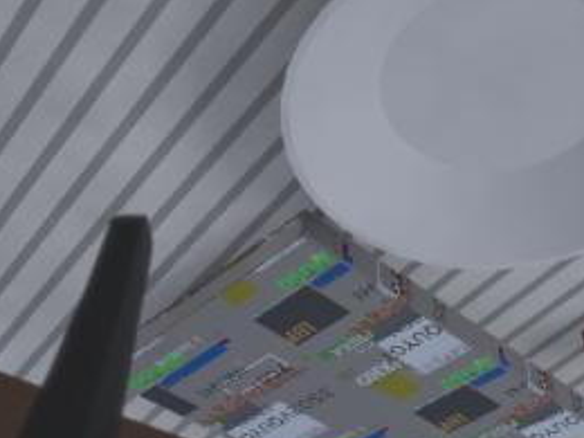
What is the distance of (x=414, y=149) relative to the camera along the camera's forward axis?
351mm

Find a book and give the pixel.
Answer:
(349,373)

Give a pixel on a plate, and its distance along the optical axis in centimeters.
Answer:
(502, 97), 33.2 centimeters

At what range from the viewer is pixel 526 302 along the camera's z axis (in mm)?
418

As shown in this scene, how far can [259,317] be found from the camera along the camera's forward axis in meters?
0.41

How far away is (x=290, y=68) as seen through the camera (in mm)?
302
